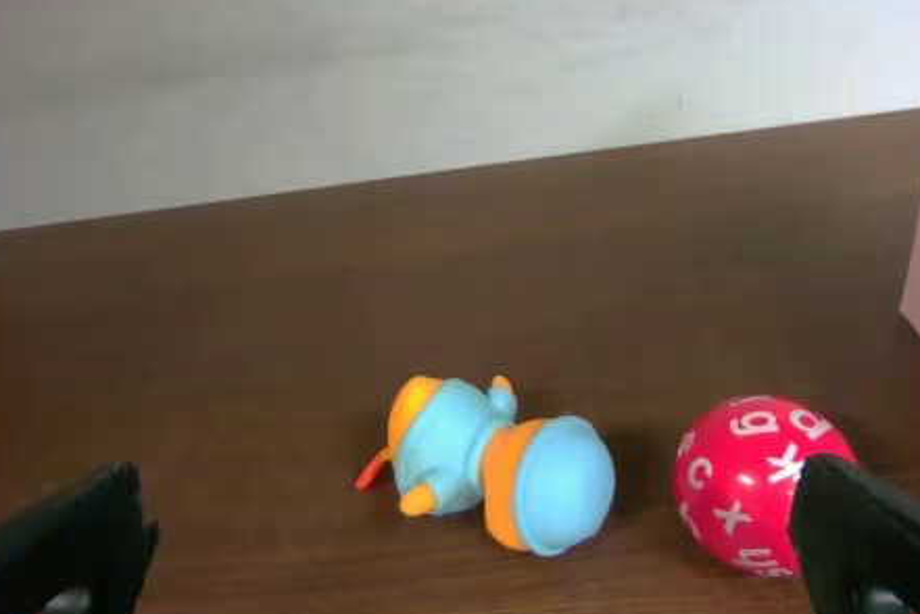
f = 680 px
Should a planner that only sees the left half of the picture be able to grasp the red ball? no
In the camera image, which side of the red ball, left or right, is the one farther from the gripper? right
